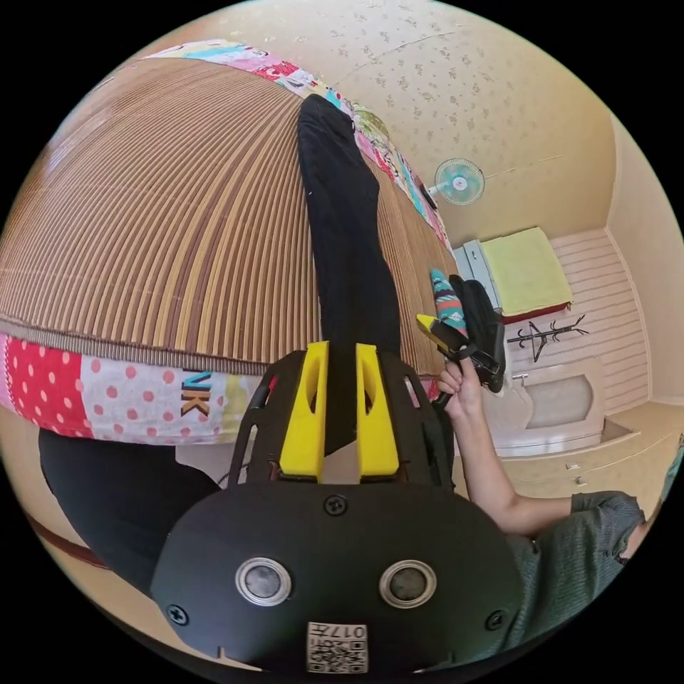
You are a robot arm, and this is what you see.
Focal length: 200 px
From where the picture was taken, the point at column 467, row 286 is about 80.8cm away.
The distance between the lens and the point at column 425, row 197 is 135.6cm.
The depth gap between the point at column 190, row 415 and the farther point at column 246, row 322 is 5.2cm.
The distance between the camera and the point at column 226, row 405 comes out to 20.5cm.
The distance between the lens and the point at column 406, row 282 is 63.1cm.
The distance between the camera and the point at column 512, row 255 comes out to 181.5cm.
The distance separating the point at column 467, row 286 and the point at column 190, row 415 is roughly 103.6cm.
